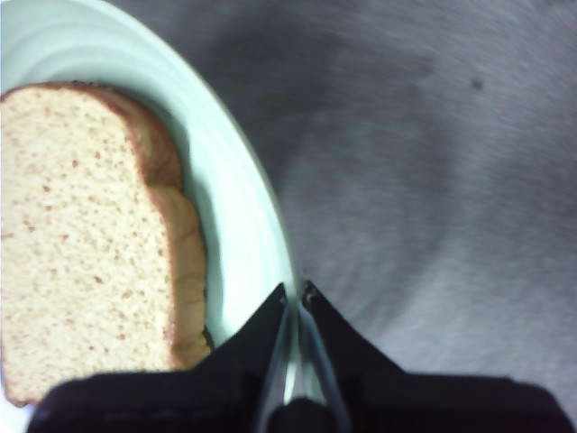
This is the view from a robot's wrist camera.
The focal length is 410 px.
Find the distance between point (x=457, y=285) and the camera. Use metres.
It's about 0.187 m away.

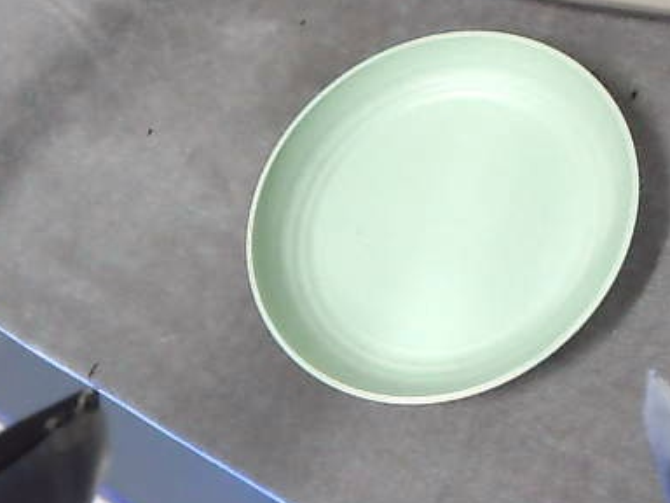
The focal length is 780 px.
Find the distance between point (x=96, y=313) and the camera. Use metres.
It's about 0.468 m away.

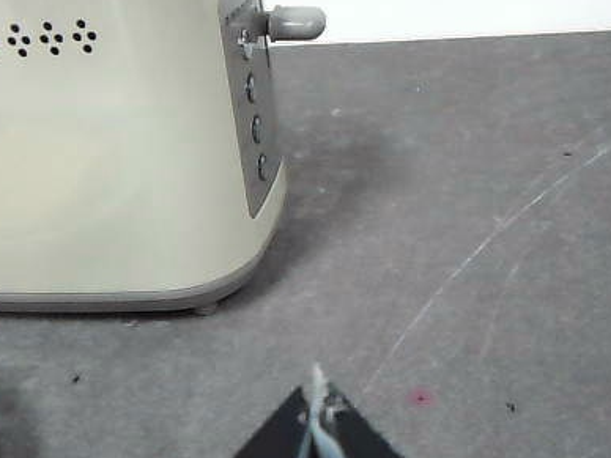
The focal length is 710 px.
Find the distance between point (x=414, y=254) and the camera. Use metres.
It's about 0.392 m away.

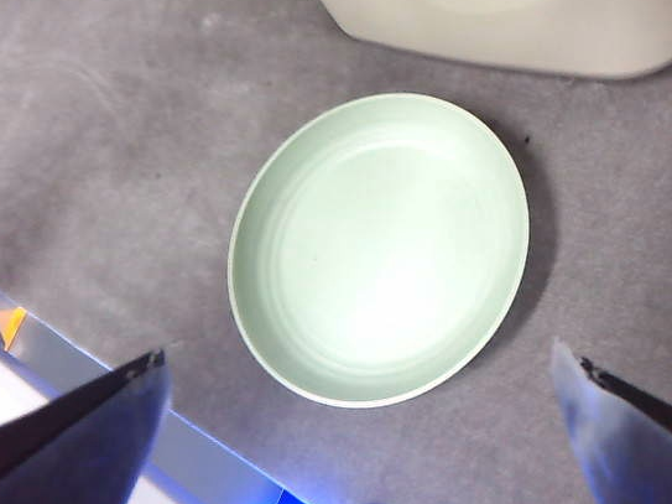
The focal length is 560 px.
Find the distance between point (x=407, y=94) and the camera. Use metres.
It's about 0.350 m away.

